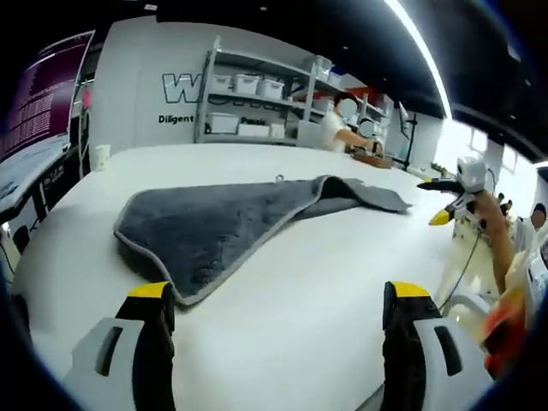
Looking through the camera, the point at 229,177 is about 0.466 m away.
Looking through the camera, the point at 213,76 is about 1.732 m away.
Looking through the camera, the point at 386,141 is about 4.298 m away.
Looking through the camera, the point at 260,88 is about 2.071 m away.
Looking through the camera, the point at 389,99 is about 3.846 m away.
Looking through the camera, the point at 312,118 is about 2.926 m away.
